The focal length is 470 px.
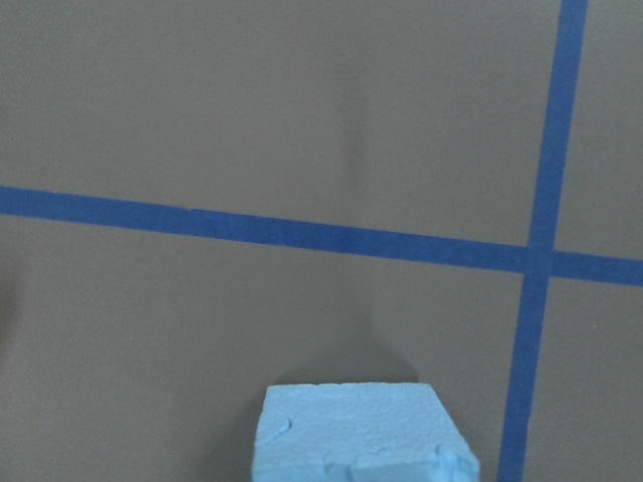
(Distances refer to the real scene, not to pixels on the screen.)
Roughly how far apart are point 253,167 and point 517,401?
0.131 metres

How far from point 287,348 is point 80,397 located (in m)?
0.077

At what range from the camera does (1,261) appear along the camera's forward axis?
16.5cm

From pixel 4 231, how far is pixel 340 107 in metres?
0.127

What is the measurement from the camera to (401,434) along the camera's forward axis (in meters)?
0.126

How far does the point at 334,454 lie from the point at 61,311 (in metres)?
0.112

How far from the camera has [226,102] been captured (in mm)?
165

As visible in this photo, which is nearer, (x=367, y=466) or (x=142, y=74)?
(x=367, y=466)

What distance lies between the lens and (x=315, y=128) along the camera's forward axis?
167mm

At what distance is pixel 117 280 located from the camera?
6.58 inches

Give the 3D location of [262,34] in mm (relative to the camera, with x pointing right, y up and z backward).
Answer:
(-21, 74, -165)

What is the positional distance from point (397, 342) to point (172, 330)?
0.082 metres

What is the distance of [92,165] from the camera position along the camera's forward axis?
0.541 ft

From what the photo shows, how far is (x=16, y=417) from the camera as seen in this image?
168 millimetres

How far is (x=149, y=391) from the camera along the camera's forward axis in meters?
0.169

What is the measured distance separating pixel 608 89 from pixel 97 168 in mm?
186

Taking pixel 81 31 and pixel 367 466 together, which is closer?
pixel 367 466

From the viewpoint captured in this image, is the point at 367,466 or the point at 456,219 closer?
the point at 367,466

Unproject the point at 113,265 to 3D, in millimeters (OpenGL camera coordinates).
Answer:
(-75, -8, -167)

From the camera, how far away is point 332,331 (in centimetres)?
17.1

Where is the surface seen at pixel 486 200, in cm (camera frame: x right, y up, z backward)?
(6.0, 1.6, -17.0)
